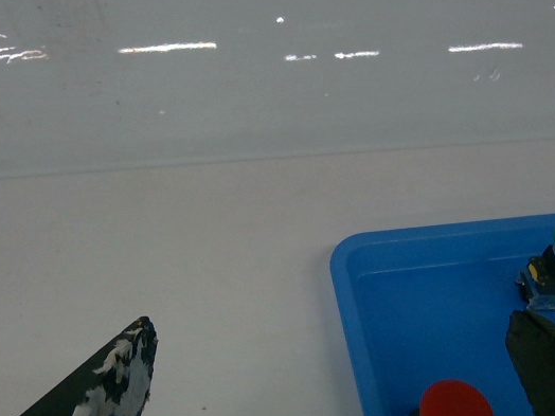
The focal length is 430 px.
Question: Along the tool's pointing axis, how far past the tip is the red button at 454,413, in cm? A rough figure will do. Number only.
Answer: 7

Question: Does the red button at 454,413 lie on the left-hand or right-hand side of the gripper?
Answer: right

